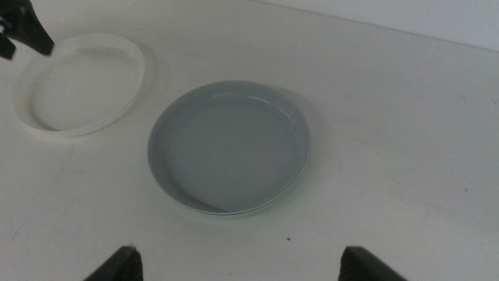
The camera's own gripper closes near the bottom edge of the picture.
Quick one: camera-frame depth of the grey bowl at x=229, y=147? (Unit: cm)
49
